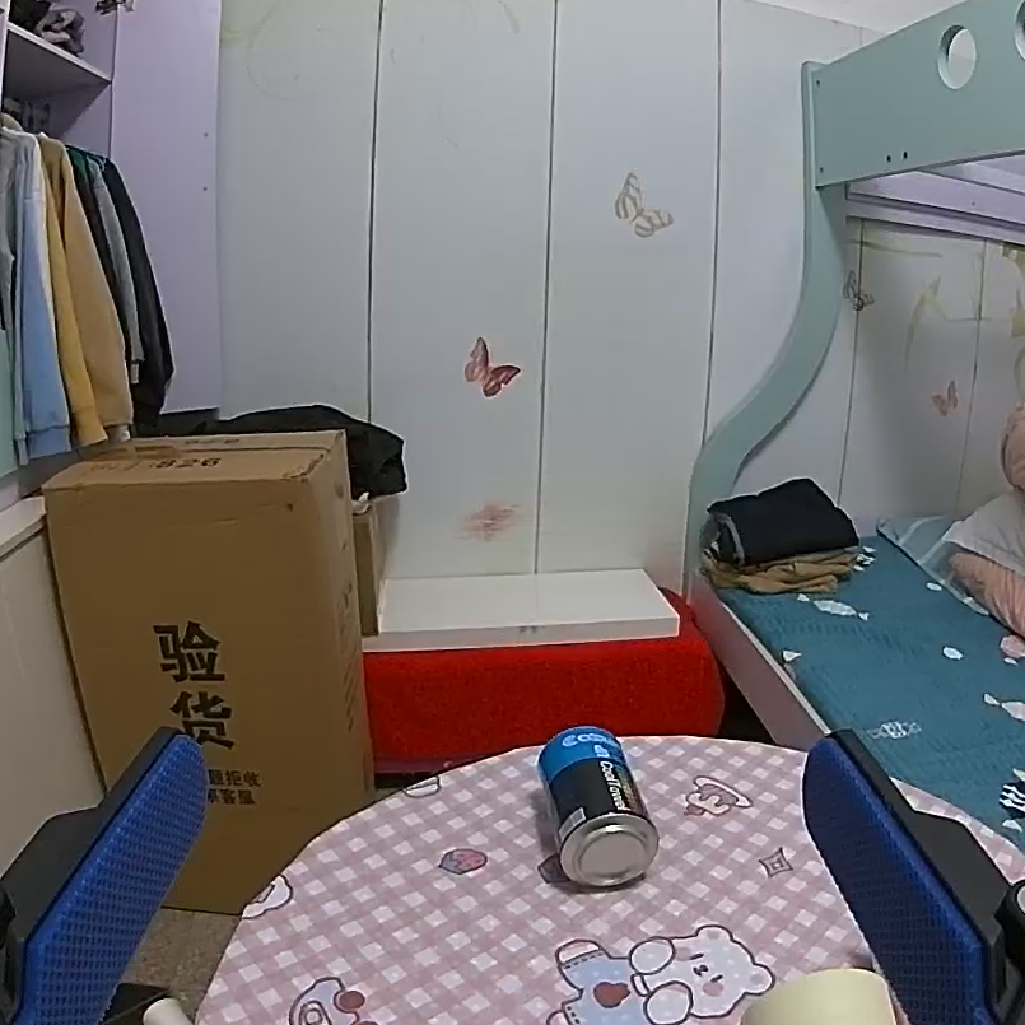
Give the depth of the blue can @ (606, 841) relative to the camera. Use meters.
0.456
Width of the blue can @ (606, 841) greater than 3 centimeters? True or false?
true
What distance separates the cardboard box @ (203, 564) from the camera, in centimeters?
106.0
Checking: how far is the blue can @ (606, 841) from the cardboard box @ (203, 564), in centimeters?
79.3
